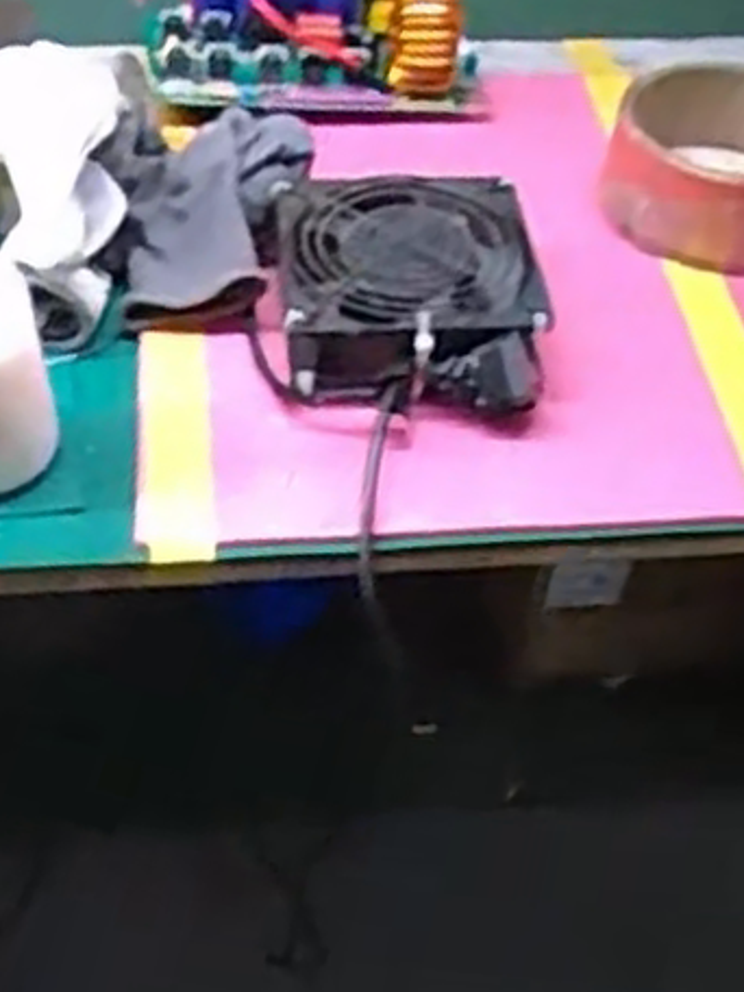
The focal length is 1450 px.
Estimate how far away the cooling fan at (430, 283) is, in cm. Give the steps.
Opposite edges: (279, 297), (549, 299)
Real size ~ 12.8 cm
Apparent size = sqrt((549 - 279)**2 + (299 - 297)**2) = 270 px
Depth = focal length * real size / apparent size = 1450 * 12.8 / 270 = 68.7 cm
